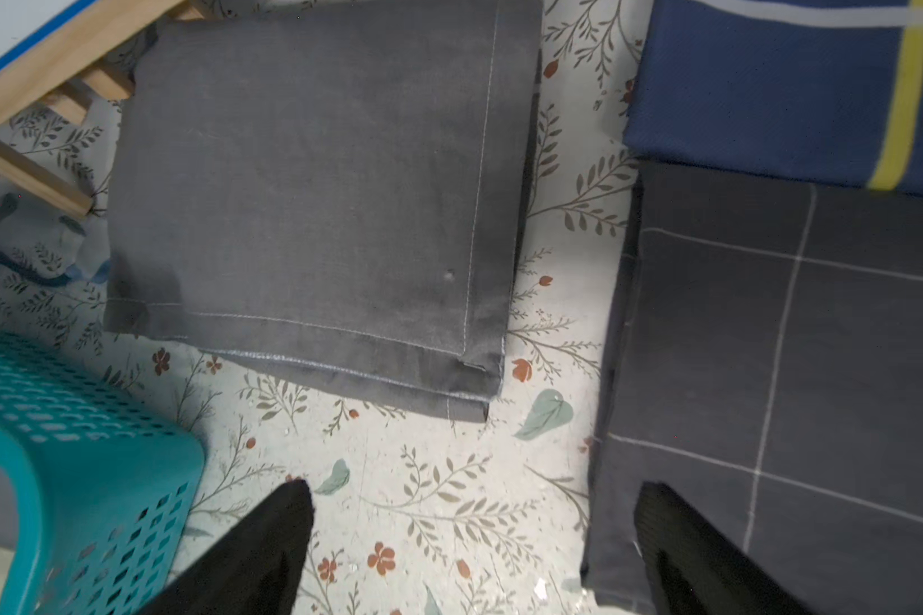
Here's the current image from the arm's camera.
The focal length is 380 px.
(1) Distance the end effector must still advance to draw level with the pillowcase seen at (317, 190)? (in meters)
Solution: Looks like 0.123 m.
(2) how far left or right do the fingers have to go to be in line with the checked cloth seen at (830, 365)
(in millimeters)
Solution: Should be 143 mm right.
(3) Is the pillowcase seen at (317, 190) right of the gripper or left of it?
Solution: Looks like left.
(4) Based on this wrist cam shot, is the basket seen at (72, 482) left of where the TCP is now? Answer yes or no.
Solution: Yes
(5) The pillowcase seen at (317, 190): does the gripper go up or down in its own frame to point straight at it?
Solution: The gripper should go up.
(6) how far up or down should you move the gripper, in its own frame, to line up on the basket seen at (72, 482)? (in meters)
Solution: Go 0.056 m down.
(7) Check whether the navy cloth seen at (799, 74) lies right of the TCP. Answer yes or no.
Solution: Yes
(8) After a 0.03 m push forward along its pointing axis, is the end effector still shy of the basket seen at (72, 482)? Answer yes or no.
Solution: Yes
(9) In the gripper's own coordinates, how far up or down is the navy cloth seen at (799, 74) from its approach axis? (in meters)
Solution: It's 0.092 m up in the gripper's frame.
